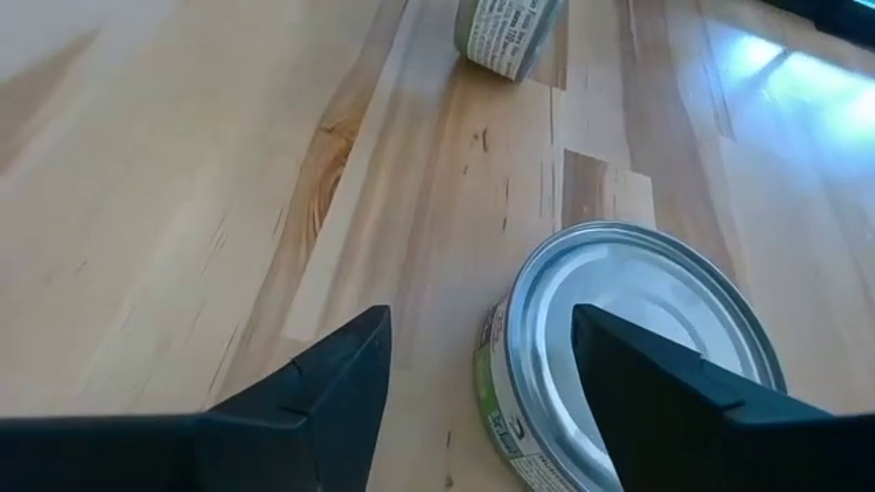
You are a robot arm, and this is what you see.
> In a 1x2 grid whose cells are indexed by decreasing x, which cell contains the green-labelled silver-topped tuna tin at (611, 265), column 1 or column 0?
column 0
> Suppose a sheet of paper hides the photo's left half. Would most of the green-labelled silver-topped tuna tin at (611, 265) be hidden?
no
